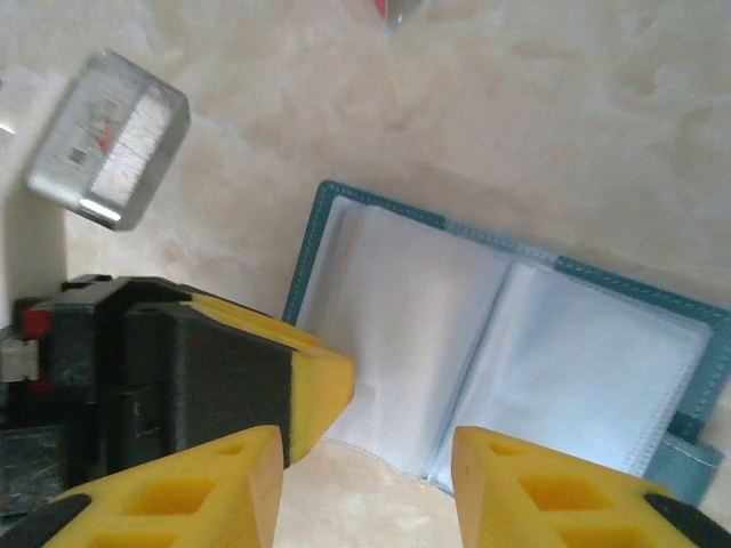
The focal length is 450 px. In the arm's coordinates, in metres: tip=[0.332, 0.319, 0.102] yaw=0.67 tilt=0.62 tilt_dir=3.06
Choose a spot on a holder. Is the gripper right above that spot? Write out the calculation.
Holder: at (332, 218)
Going straight down, the gripper lands at: (471, 364)
Gap right in the image ≈ -0.061 m
Gap up in the image ≈ 0.058 m
Image right, in the arm's axes = (cos(yaw), sin(yaw)) = (cos(0.67), sin(0.67)) = (0.784, 0.621)
Image up, in the arm's axes = (-sin(yaw), cos(yaw)) = (-0.621, 0.784)
Move = gap right × image right + gap up × image up = -0.061 × (0.784, 0.621) + 0.058 × (-0.621, 0.784) = (-0.084, 0.008) m
Target = tip + move = (0.332, 0.319) + (-0.084, 0.008) = (0.248, 0.327) m
Distance to move = √((-0.084)² + 0.008²) = 0.084 m
Lined up (within 0.02 m)? 0.084 ≥ 0.02, so no
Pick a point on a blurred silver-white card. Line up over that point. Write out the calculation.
Blurred silver-white card: at (109, 142)
Going straight down, the gripper lands at: (471, 364)
Gap right in the image ≈ -0.072 m
Gap up in the image ≈ 0.070 m
Image right, in the arm's axes = (cos(yaw), sin(yaw)) = (cos(0.67), sin(0.67)) = (0.784, 0.621)
Image up, in the arm's axes = (-sin(yaw), cos(yaw)) = (-0.621, 0.784)
Move = gap right × image right + gap up × image up = -0.072 × (0.784, 0.621) + 0.070 × (-0.621, 0.784) = (-0.100, 0.010) m
Target = tip + move = (0.332, 0.319) + (-0.100, 0.010) = (0.232, 0.329) m
Distance to move = √((-0.100)² + 0.010²) = 0.100 m
Lined up before moving (within 0.02 m)? 0.100 ≥ 0.02, so no
